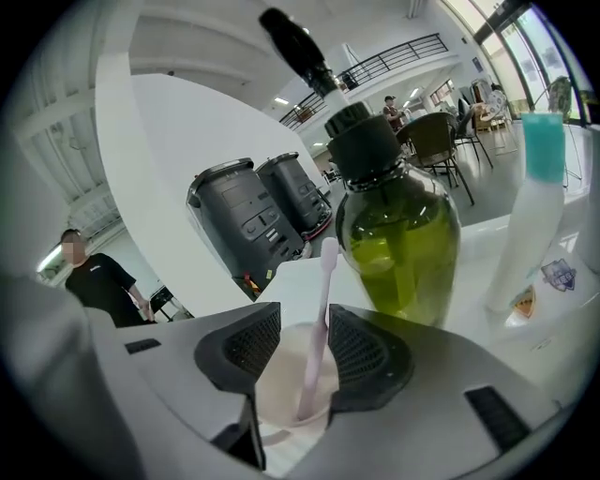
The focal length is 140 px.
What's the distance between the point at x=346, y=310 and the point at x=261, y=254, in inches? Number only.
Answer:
36.0
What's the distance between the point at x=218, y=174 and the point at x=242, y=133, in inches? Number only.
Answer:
65.7
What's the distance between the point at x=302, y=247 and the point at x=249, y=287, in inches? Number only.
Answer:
22.0
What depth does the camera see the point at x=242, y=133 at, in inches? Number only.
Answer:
73.9
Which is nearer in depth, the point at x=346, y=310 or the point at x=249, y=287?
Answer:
point at x=346, y=310
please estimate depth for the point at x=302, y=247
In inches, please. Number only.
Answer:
49.8
